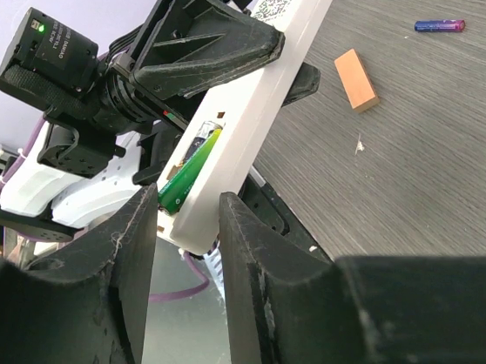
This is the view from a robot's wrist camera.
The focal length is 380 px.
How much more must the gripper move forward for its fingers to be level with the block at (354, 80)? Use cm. 24.0
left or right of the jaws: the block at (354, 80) right
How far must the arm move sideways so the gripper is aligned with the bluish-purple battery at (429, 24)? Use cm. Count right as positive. 23.7
